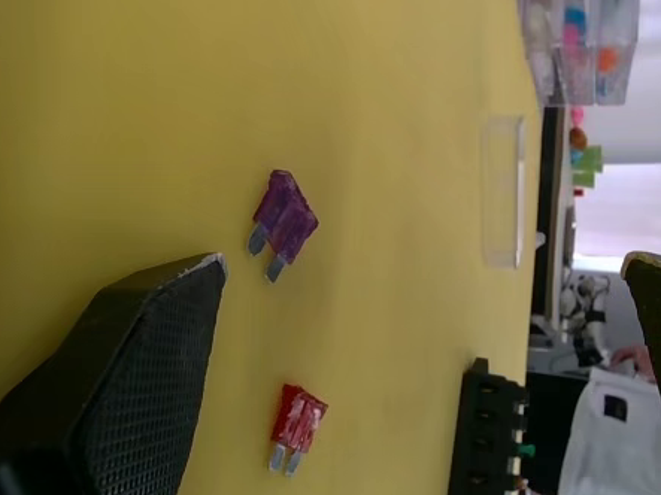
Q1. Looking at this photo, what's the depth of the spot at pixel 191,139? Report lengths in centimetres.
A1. That's 10 cm.

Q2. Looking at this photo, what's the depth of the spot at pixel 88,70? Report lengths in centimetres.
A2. Estimated at 8 cm.

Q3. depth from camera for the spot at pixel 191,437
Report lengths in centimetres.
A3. Somewhere near 9 cm.

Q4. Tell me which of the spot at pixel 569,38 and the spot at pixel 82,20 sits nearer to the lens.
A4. Going with the spot at pixel 82,20.

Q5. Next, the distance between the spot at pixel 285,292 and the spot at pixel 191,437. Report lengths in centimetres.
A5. ~5 cm

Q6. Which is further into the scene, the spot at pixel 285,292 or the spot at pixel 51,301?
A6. The spot at pixel 285,292, it's more distant.

